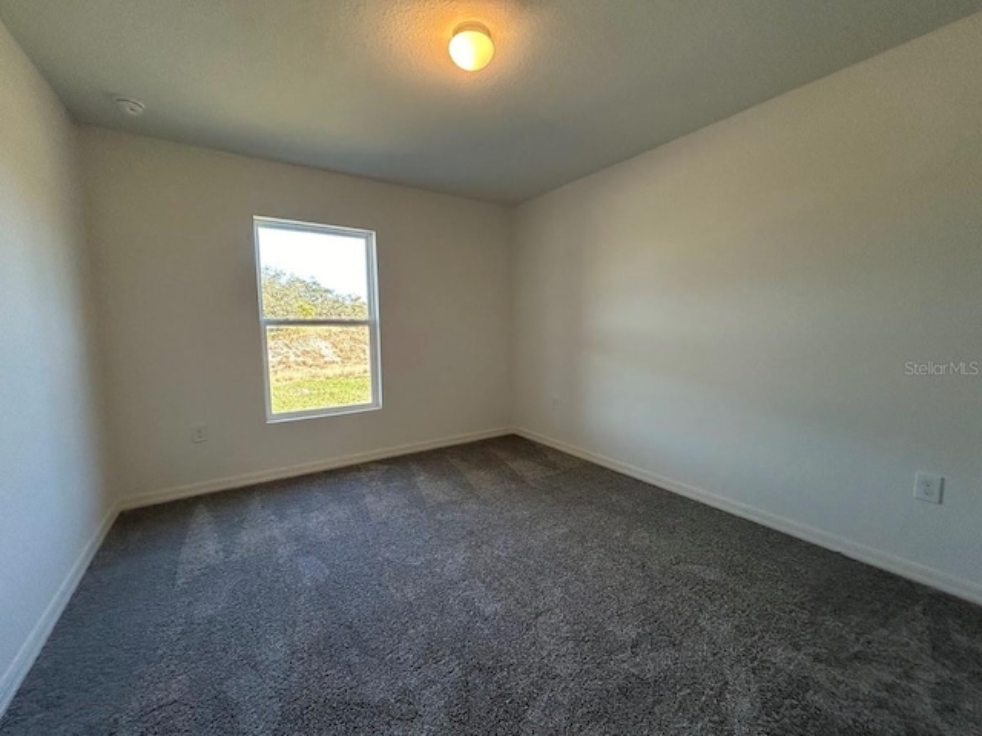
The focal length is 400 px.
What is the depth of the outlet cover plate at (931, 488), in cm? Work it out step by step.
Endpoints: (929, 473), (929, 503)
Actual span ≈ 13.7 cm
Span in pixels = 503 - 473 = 30 px
Distance = focal length · actual span / span in pixels = 400 · 13.7 / 30 = 182.7 cm
